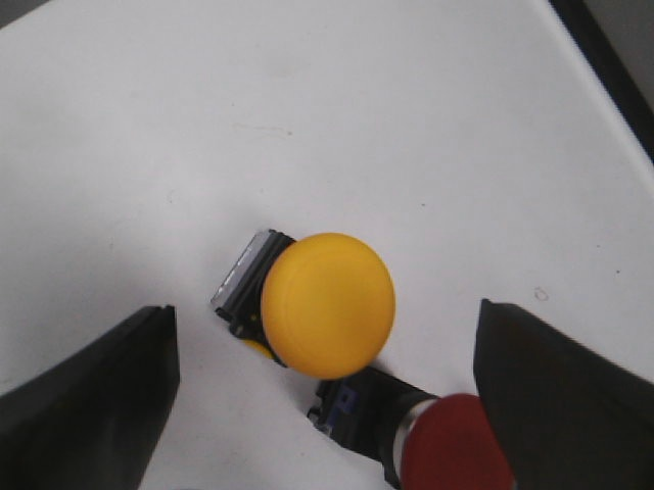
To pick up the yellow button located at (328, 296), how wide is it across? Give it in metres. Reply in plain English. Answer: The physical width of the yellow button located at (328, 296) comes out to 0.038 metres.
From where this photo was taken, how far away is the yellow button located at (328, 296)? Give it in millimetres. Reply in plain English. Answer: The yellow button located at (328, 296) sits 135 millimetres from the camera.
